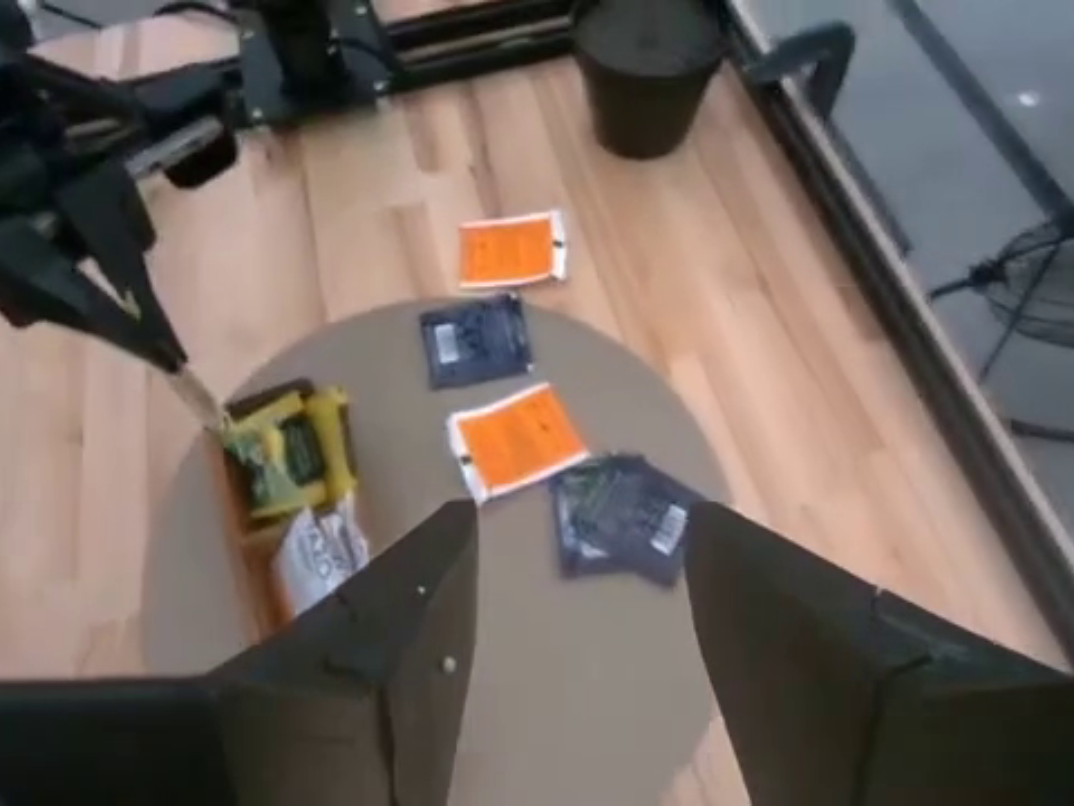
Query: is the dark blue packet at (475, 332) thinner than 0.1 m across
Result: Yes
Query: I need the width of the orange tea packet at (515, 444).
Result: 0.078 m
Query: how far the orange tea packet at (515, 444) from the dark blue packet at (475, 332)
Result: 0.094 m
